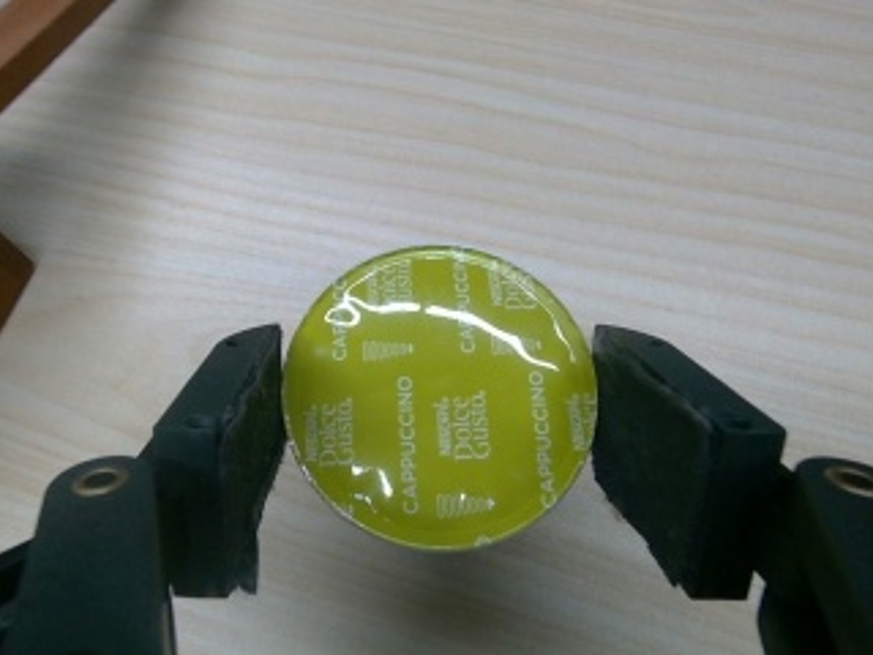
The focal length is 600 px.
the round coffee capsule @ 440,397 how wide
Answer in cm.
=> Edge to edge, the round coffee capsule @ 440,397 spans 4.6 cm.
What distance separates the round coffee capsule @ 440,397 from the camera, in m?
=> In this image, the depth of the round coffee capsule @ 440,397 is roughly 0.086 m.
